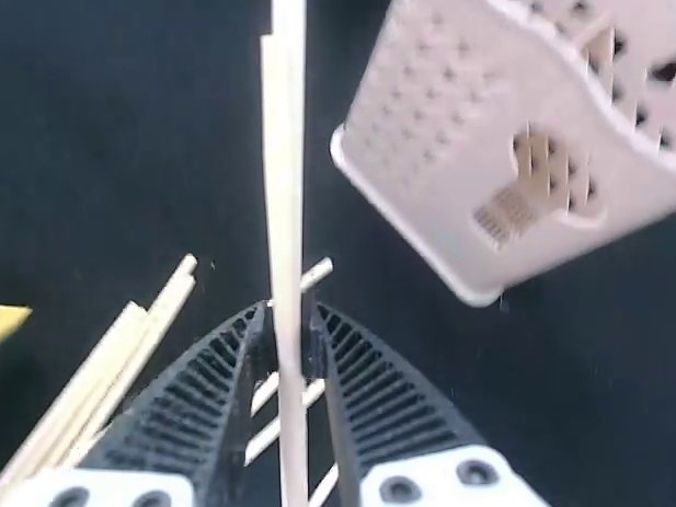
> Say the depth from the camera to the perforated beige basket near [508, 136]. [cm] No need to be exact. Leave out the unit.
21
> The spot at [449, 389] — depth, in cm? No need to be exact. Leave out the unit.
29
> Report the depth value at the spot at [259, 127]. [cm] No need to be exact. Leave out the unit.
32
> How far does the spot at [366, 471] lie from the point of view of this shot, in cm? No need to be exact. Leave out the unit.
8
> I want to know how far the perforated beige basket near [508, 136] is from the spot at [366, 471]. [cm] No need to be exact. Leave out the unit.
17
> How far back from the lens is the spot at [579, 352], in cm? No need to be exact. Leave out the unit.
31
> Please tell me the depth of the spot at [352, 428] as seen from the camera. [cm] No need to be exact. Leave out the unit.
9
